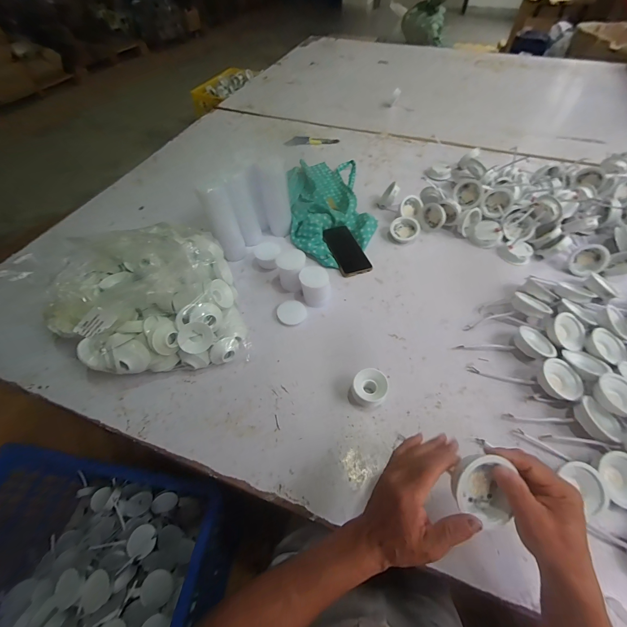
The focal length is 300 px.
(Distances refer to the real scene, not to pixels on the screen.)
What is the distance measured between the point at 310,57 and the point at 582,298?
1.786 m

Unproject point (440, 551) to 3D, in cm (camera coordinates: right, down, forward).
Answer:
(11.9, 22.4, 27.9)

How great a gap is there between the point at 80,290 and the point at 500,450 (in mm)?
617

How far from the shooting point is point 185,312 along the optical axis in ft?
1.669

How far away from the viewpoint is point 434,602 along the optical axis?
0.504 m

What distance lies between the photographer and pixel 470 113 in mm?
1198

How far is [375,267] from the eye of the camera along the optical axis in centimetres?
71.1

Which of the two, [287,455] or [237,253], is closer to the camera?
[287,455]

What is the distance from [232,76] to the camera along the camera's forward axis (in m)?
2.234

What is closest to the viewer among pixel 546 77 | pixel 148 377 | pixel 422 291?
pixel 148 377

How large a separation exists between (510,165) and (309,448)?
3.175ft

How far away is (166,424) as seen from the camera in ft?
1.620

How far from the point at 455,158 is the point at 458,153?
38 millimetres

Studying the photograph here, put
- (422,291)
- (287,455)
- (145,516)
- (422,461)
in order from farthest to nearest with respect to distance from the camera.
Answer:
(145,516) > (422,291) > (287,455) > (422,461)

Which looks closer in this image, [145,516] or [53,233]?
[53,233]

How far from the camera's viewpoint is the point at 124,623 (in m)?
0.659

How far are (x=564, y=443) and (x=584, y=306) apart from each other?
0.306 metres

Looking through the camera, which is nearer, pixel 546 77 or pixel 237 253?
pixel 237 253

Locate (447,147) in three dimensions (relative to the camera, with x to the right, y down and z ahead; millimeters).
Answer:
(471, -582, 1039)

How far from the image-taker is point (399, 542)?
294mm

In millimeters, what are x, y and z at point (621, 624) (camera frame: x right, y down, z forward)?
(368, 371, 354)

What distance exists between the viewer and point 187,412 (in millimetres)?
511

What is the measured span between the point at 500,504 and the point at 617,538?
244 millimetres
